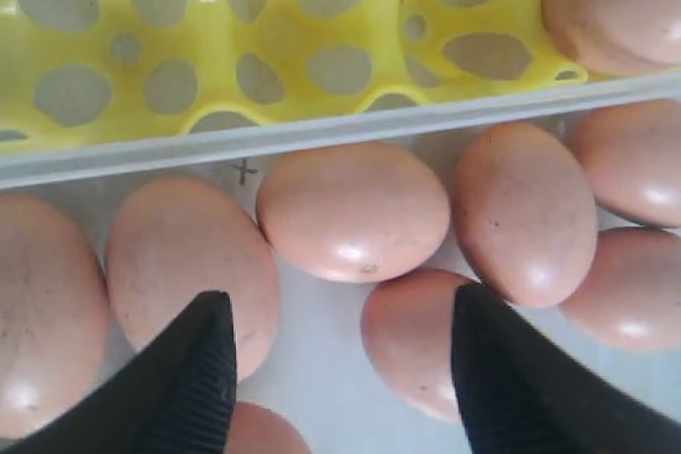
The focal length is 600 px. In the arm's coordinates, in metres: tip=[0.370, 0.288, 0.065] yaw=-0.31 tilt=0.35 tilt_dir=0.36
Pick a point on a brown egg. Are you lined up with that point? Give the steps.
Brown egg: at (358, 212)
Spot straight below the gripper: (290, 264)
Gap right in the image ≈ 0.019 m
Gap up in the image ≈ 0.014 m
Image right, in the arm's axes = (cos(yaw), sin(yaw)) = (cos(-0.31), sin(-0.31)) = (0.952, -0.305)
Image up, in the arm's axes = (-sin(yaw), cos(yaw)) = (0.305, 0.952)
Move = gap right * image right + gap up * image up = 0.019 * (0.952, -0.305) + 0.014 * (0.305, 0.952) = (0.022, 0.008) m
Goal = tip + move = (0.370, 0.288) + (0.022, 0.008) = (0.392, 0.296) m
Distance to move = sqrt(0.022^2 + 0.008^2) = 0.023 m
Lined up (within 0.02 m)? 0.023 >= 0.02, so no
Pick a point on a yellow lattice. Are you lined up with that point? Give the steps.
Yellow lattice: at (440, 26)
Spot straight below the gripper: (290, 264)
Gap right in the image ≈ 0.056 m
Gap up in the image ≈ 0.068 m
Image right, in the arm's axes = (cos(yaw), sin(yaw)) = (cos(-0.31), sin(-0.31)) = (0.952, -0.305)
Image up, in the arm's axes = (-sin(yaw), cos(yaw)) = (0.305, 0.952)
Move = gap right * image right + gap up * image up = 0.056 * (0.952, -0.305) + 0.068 * (0.305, 0.952) = (0.074, 0.048) m
Goal = tip + move = (0.370, 0.288) + (0.074, 0.048) = (0.444, 0.336) m
Distance to move = sqrt(0.074^2 + 0.048^2) = 0.088 m
Lined up (within 0.02 m)? 0.088 >= 0.02, so no
